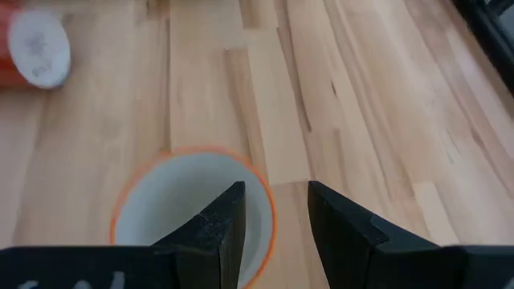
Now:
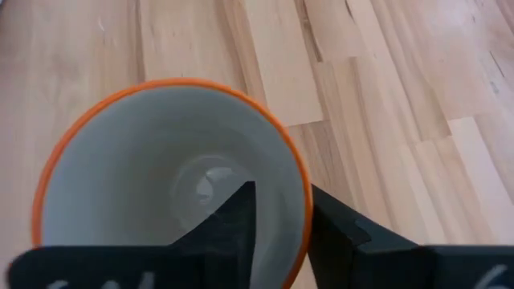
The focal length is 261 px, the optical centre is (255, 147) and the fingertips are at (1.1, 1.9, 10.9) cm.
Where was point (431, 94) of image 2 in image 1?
[399, 161]
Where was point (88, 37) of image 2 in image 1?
[129, 102]
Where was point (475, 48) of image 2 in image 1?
[434, 125]
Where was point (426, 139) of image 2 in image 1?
[394, 198]
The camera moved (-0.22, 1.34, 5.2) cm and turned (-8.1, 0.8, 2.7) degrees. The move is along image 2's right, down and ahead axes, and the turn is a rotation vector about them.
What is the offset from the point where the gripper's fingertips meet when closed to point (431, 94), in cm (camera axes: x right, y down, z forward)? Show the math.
In image 1: (399, 161)
Lens distortion: small
Corrected for the turn = (399, 161) rotated by (8.1, -0.8, -2.7) degrees = (395, 117)
Disparity in x = 395 - 431 = -36 px
Pixels from centre = 395 - 255 = 140 px
Depth = (focal length × move right - pixels from centre × move ahead) / disparity = (261 × (-0.22) - 140 × 5.2) / (-36) = (-57.42 - 728) / (-36) = -785.42 / (-36) = 21.8 cm
Right of the camera ≈ 14.9 cm
Down from the camera ≈ -4.5 cm
From the fingertips = (right, down, depth) - fingertips = (14.9, -4.5, 21.8) - (1.1, 1.9, 10.9) = (13.8, -6.4, 10.9) cm
If I closed now, would that point be between the fingertips? no
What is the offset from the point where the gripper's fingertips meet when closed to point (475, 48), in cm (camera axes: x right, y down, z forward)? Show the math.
In image 1: (434, 125)
Lens distortion: small
Corrected for the turn = (434, 125) rotated by (8.1, -0.8, -2.7) degrees = (431, 79)
Disparity in x = 431 - 475 = -44 px
Pixels from centre = 431 - 255 = 176 px
Depth = (focal length × move right - pixels from centre × move ahead) / disparity = (261 × (-0.22) - 176 × 5.2) / (-44) = (-57.42 - 915.2) / (-44) = -972.62 / (-44) = 22.1 cm
Right of the camera ≈ 18.8 cm
Down from the camera ≈ -8.5 cm
From the fingertips = (right, down, depth) - fingertips = (18.8, -8.5, 22.1) - (1.1, 1.9, 10.9) = (17.7, -10.4, 11.2) cm
If I closed now, would that point be between the fingertips? no
